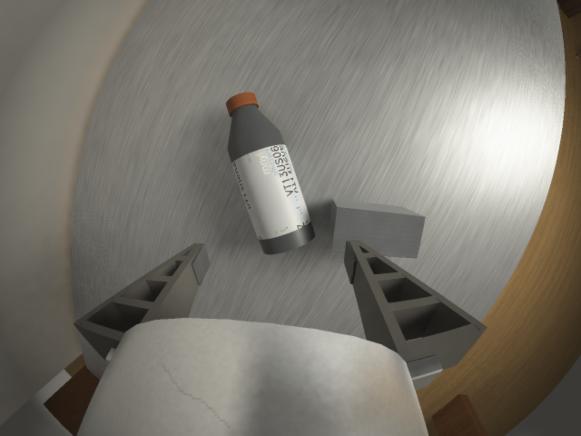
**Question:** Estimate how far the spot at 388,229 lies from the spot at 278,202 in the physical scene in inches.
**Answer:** approx. 3.7 in

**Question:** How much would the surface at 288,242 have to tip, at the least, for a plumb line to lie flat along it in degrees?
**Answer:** approx. 79 degrees

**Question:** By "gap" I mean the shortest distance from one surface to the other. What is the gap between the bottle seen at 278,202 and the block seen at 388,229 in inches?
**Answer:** approx. 0.6 in

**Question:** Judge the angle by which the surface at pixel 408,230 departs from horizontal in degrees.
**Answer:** approx. 0 degrees

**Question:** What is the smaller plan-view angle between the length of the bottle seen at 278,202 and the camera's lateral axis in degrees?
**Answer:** approx. 71 degrees

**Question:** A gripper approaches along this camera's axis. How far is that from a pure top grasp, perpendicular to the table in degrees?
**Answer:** approx. 13 degrees

